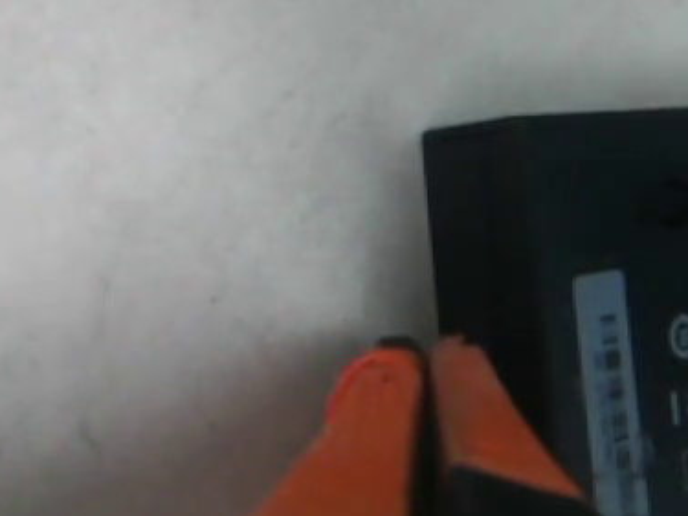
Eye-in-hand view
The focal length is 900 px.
the box at 643,239 fingertip range: 1.4 in.
